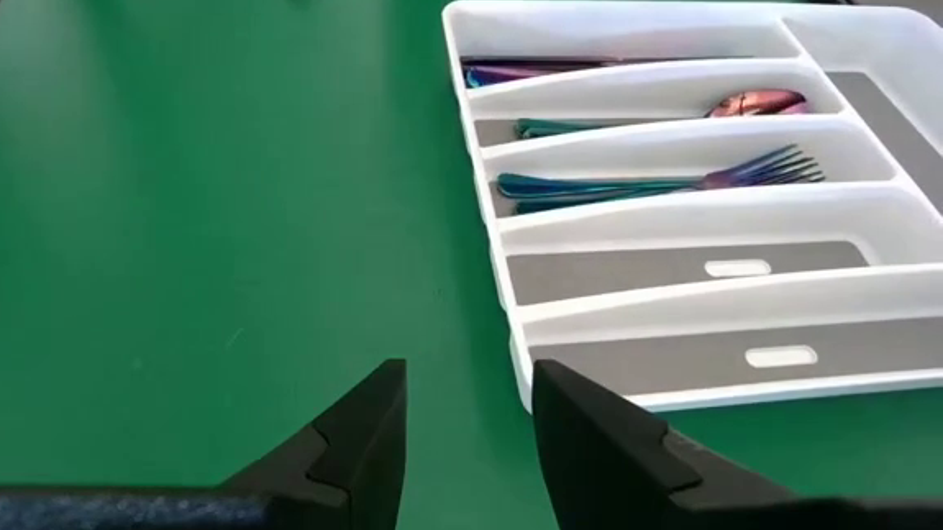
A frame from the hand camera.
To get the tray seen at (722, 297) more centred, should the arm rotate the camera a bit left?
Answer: no
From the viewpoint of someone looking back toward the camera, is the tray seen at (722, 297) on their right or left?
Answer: left
